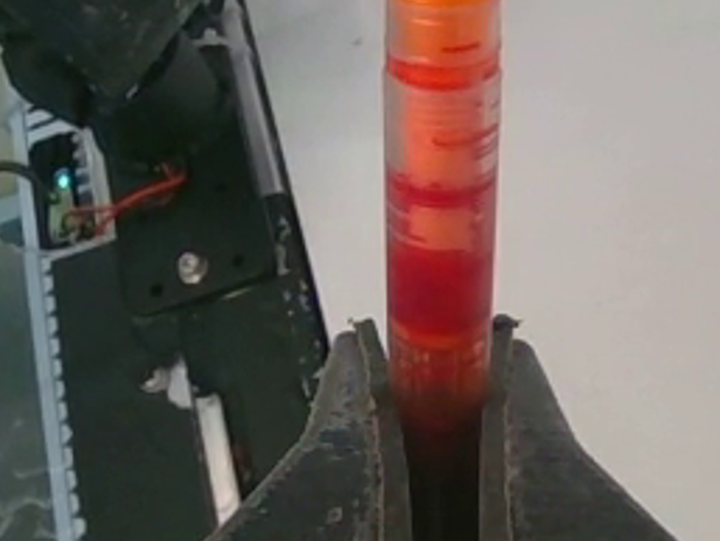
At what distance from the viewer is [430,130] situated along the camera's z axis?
9.9 centimetres

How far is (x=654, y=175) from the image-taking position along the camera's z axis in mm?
527

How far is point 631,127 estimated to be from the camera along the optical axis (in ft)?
1.77

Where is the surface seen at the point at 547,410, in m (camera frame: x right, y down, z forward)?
(0.018, 0.013, 0.115)

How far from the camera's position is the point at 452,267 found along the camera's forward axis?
0.11m

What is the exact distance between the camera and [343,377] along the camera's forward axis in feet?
0.40

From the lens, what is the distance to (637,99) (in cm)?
54.4

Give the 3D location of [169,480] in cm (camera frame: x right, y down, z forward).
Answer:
(-8.0, 8.9, 52.7)

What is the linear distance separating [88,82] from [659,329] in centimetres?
25.2

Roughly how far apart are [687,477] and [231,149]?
25.9cm

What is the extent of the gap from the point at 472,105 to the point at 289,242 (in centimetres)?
46.4

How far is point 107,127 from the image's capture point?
0.56 metres

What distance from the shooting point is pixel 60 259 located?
0.59m

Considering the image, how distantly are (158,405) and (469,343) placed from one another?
1.457 ft

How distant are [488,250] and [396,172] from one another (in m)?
0.01

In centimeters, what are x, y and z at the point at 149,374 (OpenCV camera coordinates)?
(-9.2, 4.6, 55.0)

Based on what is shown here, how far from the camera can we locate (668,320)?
19.60 inches
